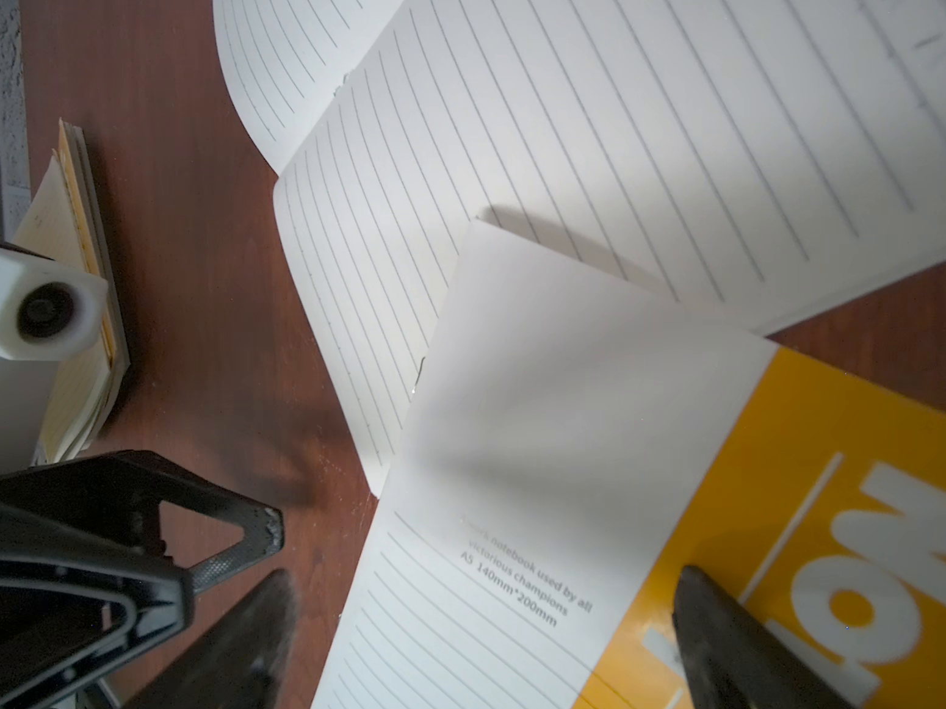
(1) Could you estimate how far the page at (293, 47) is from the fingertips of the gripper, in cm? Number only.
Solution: 19.3
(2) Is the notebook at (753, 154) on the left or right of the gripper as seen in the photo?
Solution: right
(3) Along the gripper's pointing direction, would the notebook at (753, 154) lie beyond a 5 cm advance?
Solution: no
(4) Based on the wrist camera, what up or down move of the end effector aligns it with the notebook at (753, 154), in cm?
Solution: up by 8.6
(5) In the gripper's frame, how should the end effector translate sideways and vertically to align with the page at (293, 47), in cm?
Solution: left by 7.8, up by 11.9
